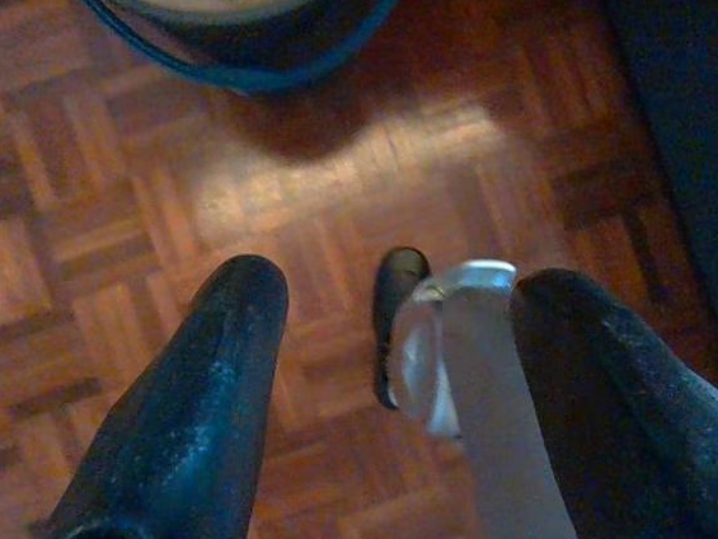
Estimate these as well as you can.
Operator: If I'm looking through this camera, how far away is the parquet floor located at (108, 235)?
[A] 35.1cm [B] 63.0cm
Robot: [B] 63.0cm
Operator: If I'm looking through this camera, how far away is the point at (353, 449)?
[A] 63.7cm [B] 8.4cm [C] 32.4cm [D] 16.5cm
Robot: [A] 63.7cm
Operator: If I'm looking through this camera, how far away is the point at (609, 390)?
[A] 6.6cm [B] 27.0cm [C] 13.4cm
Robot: [A] 6.6cm
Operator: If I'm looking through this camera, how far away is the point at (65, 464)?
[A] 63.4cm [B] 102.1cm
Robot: [A] 63.4cm
